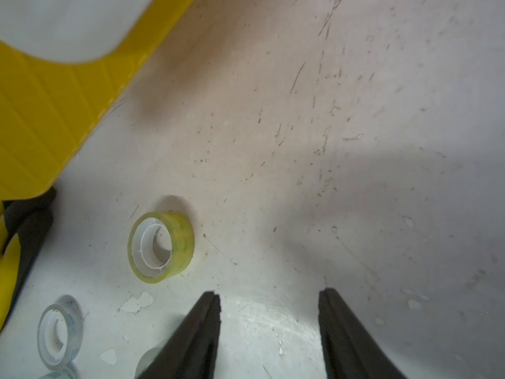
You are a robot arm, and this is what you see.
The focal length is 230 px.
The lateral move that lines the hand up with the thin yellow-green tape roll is 8.0 centimeters left.
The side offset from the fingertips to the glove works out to 22.9 centimeters left.
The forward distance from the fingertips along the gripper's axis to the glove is 9.7 centimeters.
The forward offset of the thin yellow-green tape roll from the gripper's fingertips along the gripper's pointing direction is 6.5 centimeters.
